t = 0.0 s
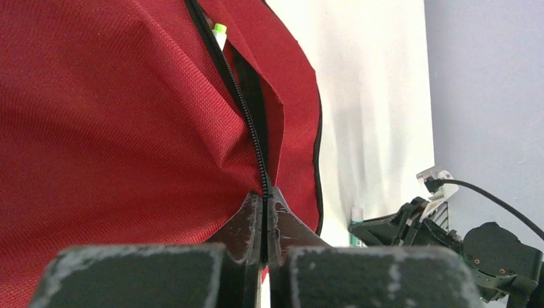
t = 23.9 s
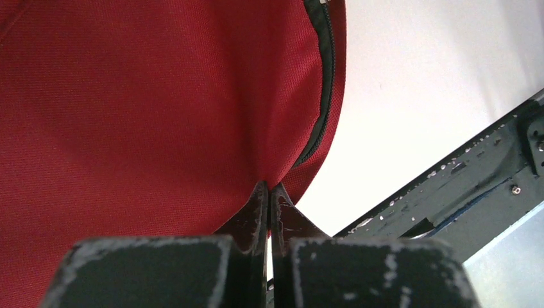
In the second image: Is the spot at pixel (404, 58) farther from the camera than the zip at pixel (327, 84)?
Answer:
yes
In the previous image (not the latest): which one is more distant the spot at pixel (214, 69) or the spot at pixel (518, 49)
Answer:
spot at pixel (518, 49)
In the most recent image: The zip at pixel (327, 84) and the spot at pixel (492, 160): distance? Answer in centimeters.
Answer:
26.5
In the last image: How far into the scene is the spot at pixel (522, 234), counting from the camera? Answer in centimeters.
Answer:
33.1
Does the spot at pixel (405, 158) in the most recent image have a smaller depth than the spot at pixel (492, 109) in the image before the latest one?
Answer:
yes
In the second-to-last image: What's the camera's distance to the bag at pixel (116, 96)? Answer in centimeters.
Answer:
17.3
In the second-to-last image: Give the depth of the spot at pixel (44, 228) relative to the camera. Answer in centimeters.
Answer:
15.9
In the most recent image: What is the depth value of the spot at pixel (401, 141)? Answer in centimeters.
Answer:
26.6
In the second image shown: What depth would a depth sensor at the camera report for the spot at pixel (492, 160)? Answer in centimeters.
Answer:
29.6
